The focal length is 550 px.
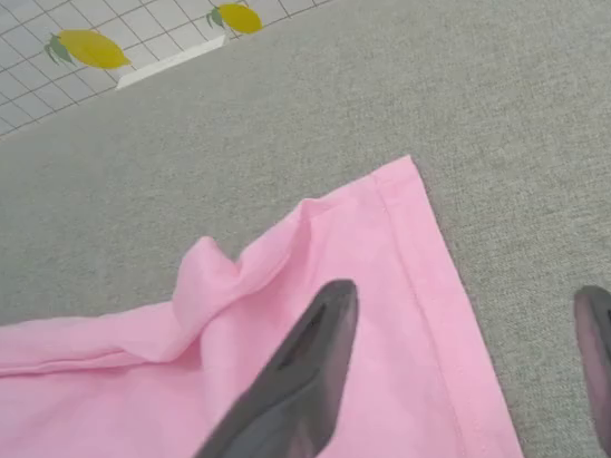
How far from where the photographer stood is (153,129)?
1.252 feet

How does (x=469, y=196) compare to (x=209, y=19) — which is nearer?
(x=469, y=196)

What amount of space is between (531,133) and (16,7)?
0.973 m

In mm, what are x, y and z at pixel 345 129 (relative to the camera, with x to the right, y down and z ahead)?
(20, -49, 277)

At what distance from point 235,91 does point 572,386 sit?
0.274m

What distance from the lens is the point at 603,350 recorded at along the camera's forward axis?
0.259 feet

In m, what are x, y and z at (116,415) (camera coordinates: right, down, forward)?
(-0.070, 0.072, 0.231)

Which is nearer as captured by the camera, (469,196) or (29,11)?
(469,196)

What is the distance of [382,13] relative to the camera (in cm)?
33.9

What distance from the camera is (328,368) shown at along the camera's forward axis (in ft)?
0.286

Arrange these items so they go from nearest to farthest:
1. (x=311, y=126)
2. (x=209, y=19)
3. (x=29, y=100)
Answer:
(x=311, y=126), (x=209, y=19), (x=29, y=100)

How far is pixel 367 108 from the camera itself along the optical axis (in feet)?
0.912

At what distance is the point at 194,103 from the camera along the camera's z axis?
0.378 m

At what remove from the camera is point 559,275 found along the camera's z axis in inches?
6.78

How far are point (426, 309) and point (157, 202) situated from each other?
18.0 centimetres

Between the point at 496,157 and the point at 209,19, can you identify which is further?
the point at 209,19

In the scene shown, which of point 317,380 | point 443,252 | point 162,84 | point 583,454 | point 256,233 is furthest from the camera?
point 162,84

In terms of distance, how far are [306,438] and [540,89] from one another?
0.650 ft

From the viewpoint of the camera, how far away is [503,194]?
0.203m

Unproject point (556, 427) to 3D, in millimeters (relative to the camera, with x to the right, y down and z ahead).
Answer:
(73, 59, 148)

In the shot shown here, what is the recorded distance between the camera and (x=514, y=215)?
0.195 meters

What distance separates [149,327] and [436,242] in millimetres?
120

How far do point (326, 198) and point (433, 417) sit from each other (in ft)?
0.352
